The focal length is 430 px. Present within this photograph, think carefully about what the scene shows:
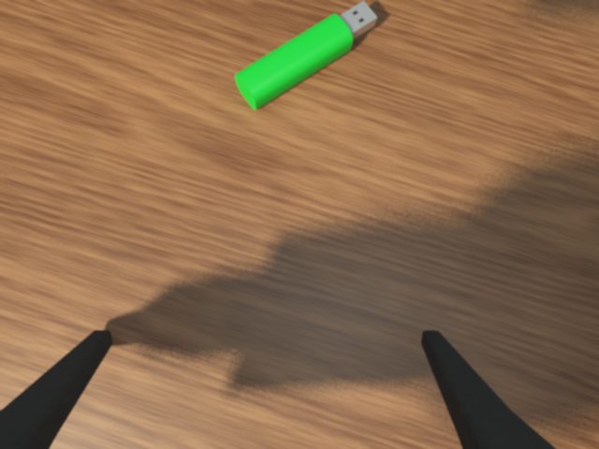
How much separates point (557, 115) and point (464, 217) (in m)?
0.05

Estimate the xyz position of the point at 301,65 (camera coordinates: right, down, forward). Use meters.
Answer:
(0.001, -0.053, 0.143)

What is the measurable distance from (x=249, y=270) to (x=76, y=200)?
62mm

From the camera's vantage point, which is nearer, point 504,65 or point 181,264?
point 181,264

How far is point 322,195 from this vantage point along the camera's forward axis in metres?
0.14

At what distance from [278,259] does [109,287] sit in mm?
54

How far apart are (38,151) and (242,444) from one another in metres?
0.12

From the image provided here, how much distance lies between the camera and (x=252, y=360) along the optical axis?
0.438 feet

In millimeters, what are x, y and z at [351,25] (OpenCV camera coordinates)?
(18, -69, 148)

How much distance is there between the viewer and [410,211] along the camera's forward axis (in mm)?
146

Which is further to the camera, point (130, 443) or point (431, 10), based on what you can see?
point (431, 10)

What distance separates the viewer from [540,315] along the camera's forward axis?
14.1 cm

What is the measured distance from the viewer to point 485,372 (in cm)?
13.7

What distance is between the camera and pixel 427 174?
14.9cm

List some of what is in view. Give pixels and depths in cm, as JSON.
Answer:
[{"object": "plug", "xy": [303, 55], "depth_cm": 14.3}]

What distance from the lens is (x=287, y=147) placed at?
5.83 inches

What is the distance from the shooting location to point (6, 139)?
14.3 centimetres

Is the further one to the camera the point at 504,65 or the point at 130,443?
the point at 504,65
